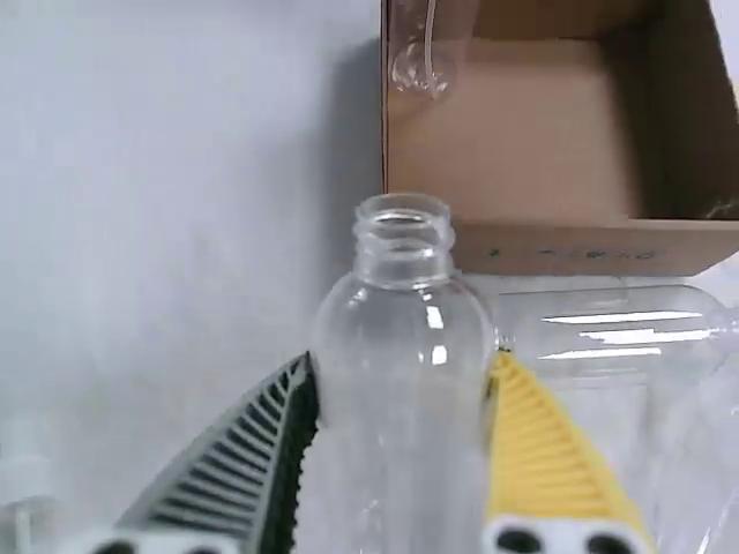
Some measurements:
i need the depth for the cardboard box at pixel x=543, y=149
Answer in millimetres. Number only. 310
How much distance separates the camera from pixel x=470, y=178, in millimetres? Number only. 302
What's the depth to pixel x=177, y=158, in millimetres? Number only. 285
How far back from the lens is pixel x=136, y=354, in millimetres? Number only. 246
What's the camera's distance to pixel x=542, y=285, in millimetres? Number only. 277
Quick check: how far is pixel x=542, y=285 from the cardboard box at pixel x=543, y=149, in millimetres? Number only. 88
